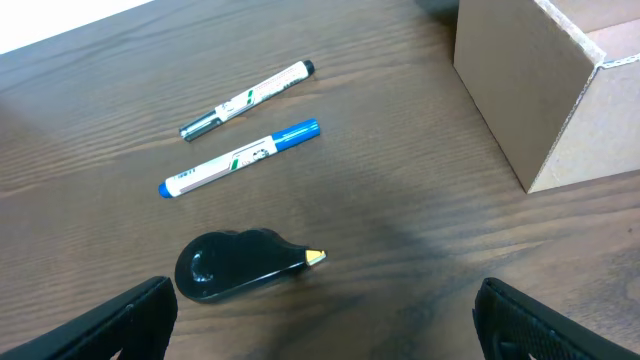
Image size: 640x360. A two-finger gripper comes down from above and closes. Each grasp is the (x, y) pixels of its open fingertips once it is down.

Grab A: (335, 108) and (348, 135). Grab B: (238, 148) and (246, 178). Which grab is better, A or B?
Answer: B

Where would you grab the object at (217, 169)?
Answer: [[242, 138], [247, 186]]

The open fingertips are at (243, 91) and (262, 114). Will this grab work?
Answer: Yes

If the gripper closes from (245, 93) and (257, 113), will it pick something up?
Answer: Yes

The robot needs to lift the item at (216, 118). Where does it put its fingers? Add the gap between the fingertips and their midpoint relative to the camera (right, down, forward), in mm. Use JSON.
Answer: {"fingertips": [[269, 72], [291, 102]], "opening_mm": 57, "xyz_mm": [-41, -90, 311]}

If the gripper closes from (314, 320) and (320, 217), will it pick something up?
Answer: No

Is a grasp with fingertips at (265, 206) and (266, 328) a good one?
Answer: Yes

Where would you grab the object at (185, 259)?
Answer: [[249, 316], [258, 221]]

